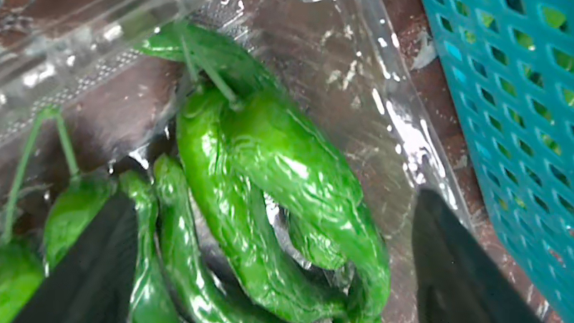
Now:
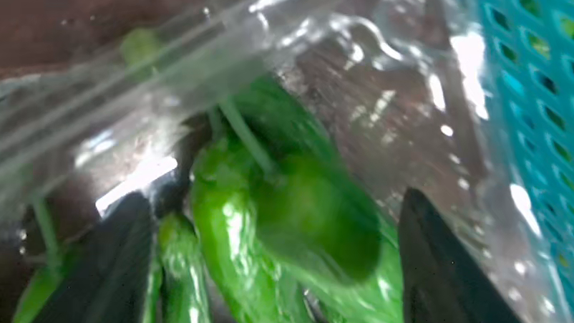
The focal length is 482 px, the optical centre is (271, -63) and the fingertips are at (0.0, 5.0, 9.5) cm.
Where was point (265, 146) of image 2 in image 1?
[231, 88]
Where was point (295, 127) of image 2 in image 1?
[256, 78]
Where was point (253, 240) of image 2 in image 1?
[226, 164]
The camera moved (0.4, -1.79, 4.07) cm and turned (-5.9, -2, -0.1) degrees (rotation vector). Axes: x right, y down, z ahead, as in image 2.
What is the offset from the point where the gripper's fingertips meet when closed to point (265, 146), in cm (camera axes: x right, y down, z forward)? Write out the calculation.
Match in image 1: (231, 88)
Lens distortion: small
Corrected for the turn = (231, 88) rotated by (5.9, 2, 0.1) degrees = (249, 35)
Parallax in y = 35 − 146 = -111 px
Pixels from centre = 35 − (-63) = 98 px
Depth = (focal length × move down − pixels from centre × move ahead) ÷ parallax = (482 × (-1.79) − 98 × 4.07) ÷ (-111) = (-862.78 − 398.86) ÷ (-111) = -1261.64 ÷ (-111) = 11.4 cm
Right of the camera ≈ -0.1 cm
Down from the camera ≈ 4.6 cm
From the fingertips = (right, down, depth) − fingertips = (-0.1, 4.6, 11.4) − (0.0, 5.0, 9.5) = (-0.1, -0.4, 1.9) cm
Between the fingers? no
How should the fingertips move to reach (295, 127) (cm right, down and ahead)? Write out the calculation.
Match in image 1: (256, 78)
Lens distortion: small
Corrected for the turn = (256, 78) rotated by (5.9, 2, 0.1) degrees = (273, 25)
Parallax in y = 25 − 127 = -102 px
Pixels from centre = 25 − (-63) = 88 px
Depth = (focal length × move down − pixels from centre × move ahead) ÷ parallax = (482 × (-1.79) − 88 × 4.07) ÷ (-102) = (-862.78 − 358.16) ÷ (-102) = -1220.94 ÷ (-102) = 12.0 cm
Right of the camera ≈ 0.6 cm
Down from the camera ≈ 4.4 cm
From the fingertips = (right, down, depth) − fingertips = (0.6, 4.4, 12.0) − (0.0, 5.0, 9.5) = (0.6, -0.6, 2.5) cm
Between the fingers? no
